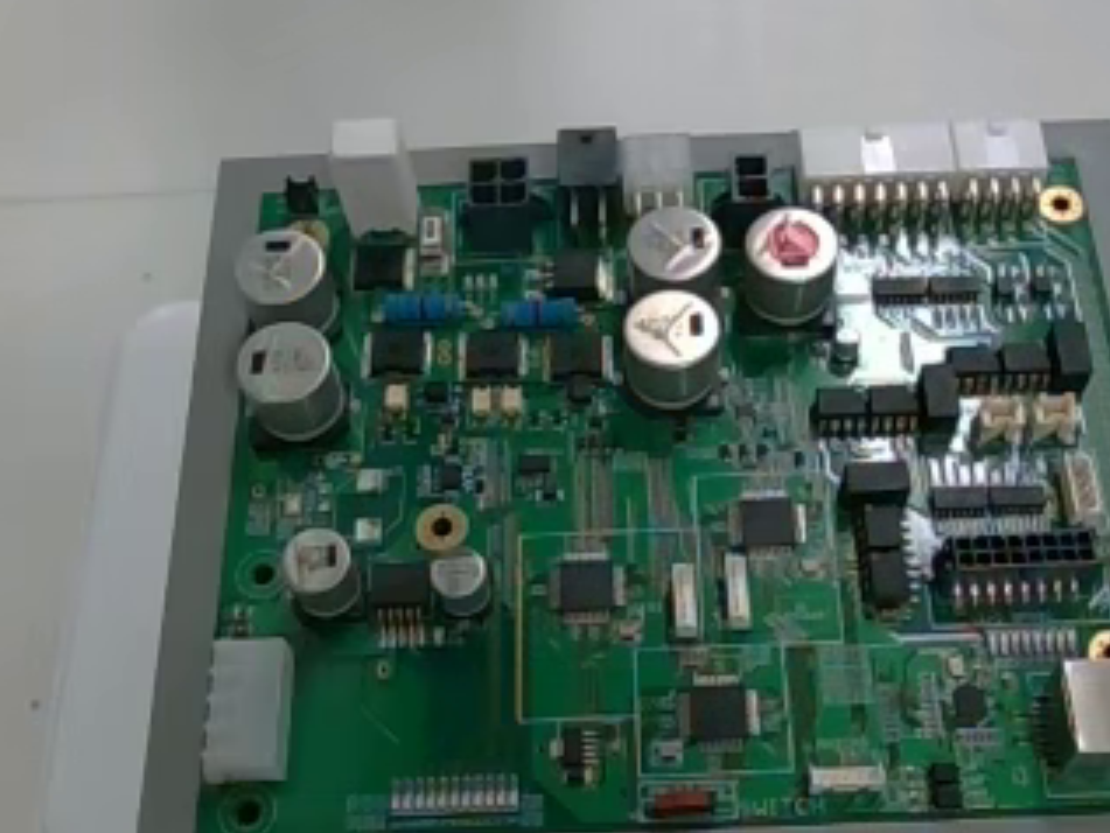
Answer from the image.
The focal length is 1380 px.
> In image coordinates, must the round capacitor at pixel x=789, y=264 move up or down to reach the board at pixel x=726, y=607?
down
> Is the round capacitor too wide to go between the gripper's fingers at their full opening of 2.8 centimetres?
no
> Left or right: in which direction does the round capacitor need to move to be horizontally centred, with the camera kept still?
left
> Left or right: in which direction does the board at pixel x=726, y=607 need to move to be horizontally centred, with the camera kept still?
left
